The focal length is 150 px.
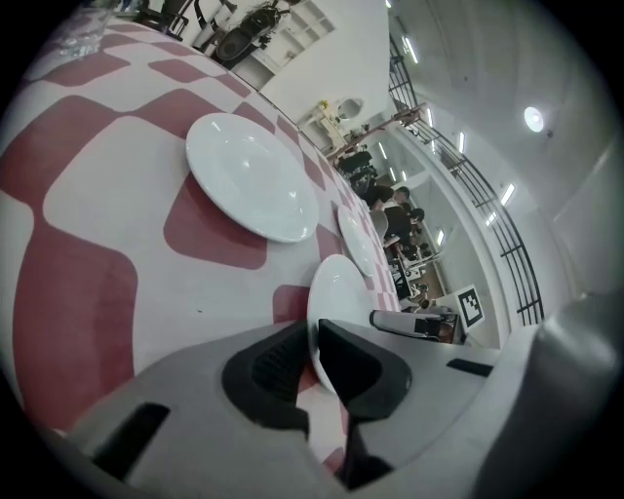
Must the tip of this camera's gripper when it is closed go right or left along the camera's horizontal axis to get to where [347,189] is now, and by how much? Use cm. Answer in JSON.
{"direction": "right", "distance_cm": 11.4}

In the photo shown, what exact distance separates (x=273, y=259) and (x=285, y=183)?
0.092 metres

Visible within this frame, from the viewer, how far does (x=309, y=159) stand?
0.276 m

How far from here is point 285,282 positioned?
113mm

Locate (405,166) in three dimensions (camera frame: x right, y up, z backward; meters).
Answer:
(3.474, 3.088, -4.539)

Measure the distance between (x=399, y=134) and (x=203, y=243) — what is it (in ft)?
20.923

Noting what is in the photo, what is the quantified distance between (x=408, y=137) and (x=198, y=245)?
20.014 feet

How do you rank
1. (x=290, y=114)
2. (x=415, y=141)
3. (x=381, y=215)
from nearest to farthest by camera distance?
(x=381, y=215) < (x=290, y=114) < (x=415, y=141)

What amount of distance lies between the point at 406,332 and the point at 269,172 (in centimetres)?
25.8

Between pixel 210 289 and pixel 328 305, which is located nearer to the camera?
pixel 210 289

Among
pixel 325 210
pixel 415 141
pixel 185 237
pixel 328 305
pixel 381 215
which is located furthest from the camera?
pixel 415 141

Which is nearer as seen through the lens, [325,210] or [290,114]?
[325,210]

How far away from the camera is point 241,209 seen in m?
0.091

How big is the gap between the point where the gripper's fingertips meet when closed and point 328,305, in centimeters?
2.2

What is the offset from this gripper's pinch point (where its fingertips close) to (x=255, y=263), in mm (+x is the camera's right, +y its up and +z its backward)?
(-47, 43, 11)

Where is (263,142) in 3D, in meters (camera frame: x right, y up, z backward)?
(-0.056, 0.123, -0.145)

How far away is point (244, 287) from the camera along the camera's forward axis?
8.5 centimetres

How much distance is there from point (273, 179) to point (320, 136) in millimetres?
3952

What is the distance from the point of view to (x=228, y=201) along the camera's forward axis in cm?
8.5

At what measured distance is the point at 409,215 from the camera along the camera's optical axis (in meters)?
1.549

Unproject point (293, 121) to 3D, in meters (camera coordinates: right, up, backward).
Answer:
(-0.391, 2.787, -2.613)

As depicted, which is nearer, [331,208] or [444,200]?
[331,208]

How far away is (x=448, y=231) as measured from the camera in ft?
11.606

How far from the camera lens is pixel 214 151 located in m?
0.088

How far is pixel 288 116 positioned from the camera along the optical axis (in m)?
2.485

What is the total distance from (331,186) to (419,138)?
21.245 ft

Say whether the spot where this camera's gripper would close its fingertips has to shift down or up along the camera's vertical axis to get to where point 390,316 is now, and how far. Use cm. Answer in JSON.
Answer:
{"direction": "down", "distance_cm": 3.9}
